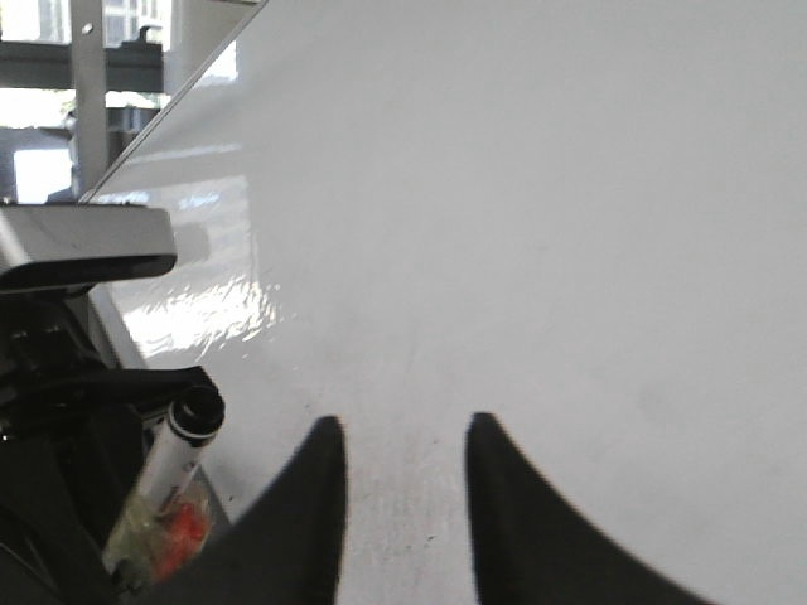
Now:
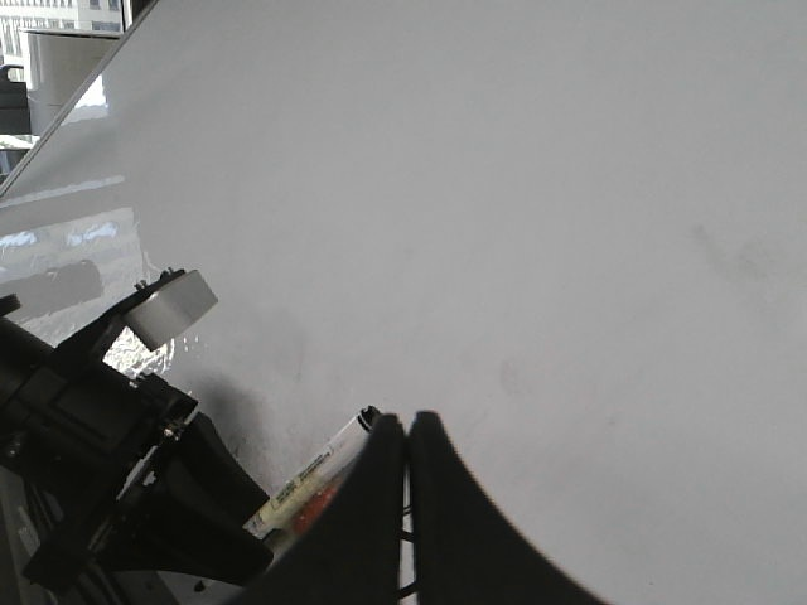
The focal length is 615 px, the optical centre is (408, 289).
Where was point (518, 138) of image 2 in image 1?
[683, 138]
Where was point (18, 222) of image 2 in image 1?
[144, 179]
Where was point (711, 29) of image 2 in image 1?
out of view
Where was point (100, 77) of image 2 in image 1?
[234, 42]
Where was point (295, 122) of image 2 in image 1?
[426, 103]
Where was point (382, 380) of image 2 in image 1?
[500, 387]
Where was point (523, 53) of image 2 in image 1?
[697, 44]
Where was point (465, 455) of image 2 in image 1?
[592, 487]
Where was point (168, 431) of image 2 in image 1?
moved
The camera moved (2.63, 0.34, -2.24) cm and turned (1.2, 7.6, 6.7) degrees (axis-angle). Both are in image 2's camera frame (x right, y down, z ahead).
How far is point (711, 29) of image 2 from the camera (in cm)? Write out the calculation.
Match in image 1: out of view, so can't triangulate
Estimated depth ≈ 34.4 cm
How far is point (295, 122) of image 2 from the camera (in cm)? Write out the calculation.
Match in image 1: (426, 103)
Lens distortion: small
Without the rotation = (426, 103) rotated by (-1.2, -7.6, -6.7) degrees = (323, 120)
Parallax in x = 323 − 295 = 28 px
Pixels from centre = 323 − 408 = -85 px
Depth = (focal length × move right − pixels from centre × move ahead) / parallax = (615 × 2.63 − (-85) × (-2.24)) / 28 = (1617.45 − 190.4) / 28 = 1427.05 / 28 = 51.0 cm
